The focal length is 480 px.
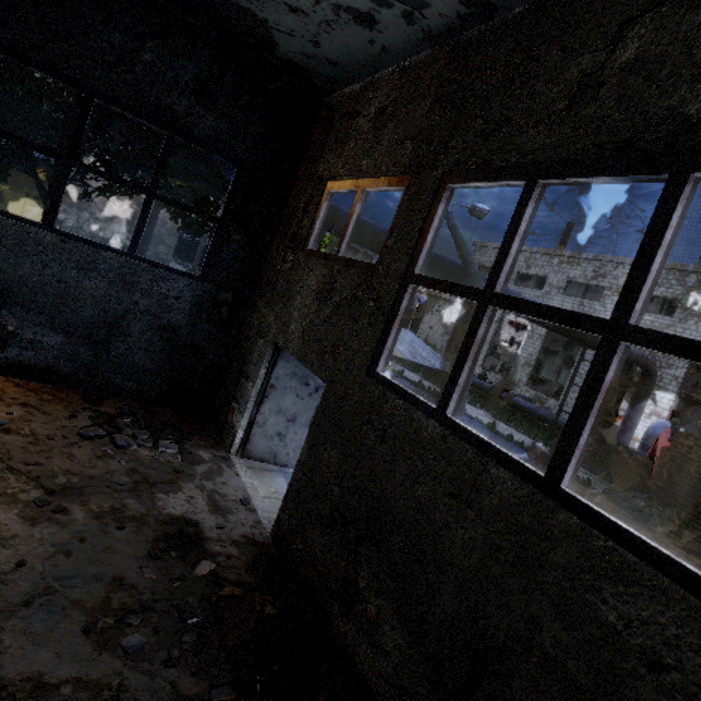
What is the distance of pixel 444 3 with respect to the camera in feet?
17.4

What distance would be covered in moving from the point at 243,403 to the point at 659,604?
7.14m

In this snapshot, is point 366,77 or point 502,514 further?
point 366,77

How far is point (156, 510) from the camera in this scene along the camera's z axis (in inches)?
245

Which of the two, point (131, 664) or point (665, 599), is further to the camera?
point (131, 664)

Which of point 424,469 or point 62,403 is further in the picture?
point 62,403

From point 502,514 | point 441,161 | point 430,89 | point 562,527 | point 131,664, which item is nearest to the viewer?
point 562,527

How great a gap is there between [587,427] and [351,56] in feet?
22.2

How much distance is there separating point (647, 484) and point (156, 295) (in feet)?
43.0

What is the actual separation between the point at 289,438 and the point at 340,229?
205 inches

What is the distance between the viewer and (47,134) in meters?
13.8

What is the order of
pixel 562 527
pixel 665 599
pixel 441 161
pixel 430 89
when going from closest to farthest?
pixel 665 599 < pixel 562 527 < pixel 441 161 < pixel 430 89

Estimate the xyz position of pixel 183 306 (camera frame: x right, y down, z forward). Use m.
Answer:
(-3.24, -0.87, 9.35)

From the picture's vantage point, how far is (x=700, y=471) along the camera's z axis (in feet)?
34.7

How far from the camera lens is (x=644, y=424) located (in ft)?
83.1

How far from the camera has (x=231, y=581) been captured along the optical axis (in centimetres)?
543

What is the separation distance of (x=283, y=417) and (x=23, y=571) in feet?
15.3

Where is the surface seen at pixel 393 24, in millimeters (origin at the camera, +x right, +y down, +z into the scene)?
(560, -4262, 6082)

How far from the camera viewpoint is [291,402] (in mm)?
8736

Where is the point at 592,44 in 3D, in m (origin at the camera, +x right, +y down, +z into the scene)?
(2.07, -2.61, 3.94)

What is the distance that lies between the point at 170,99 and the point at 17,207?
23461 millimetres

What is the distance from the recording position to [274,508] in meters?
7.59

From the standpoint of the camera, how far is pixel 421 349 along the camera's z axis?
23.5ft
